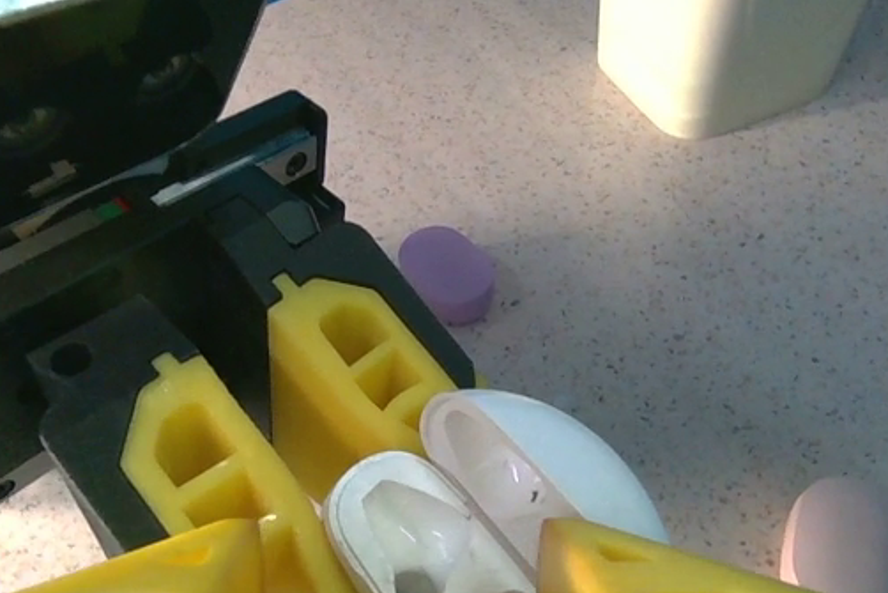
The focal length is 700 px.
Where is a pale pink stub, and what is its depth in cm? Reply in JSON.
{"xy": [848, 546], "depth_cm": 25.9}
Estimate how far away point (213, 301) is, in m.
0.14
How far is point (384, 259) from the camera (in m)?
0.13
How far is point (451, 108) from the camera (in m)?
0.49
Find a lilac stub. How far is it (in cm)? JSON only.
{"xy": [444, 273], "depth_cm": 36.9}
